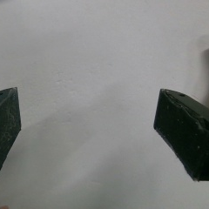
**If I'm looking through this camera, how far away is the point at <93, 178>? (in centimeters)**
It's 12.1 centimeters away.

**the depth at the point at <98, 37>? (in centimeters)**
That's 16.9 centimeters.

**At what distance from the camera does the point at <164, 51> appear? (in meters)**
About 0.185 meters from the camera.

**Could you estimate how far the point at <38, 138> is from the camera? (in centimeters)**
That's 12.1 centimeters.

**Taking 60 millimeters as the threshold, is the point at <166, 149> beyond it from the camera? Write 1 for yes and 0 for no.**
1

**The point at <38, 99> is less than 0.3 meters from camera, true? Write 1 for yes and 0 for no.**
1

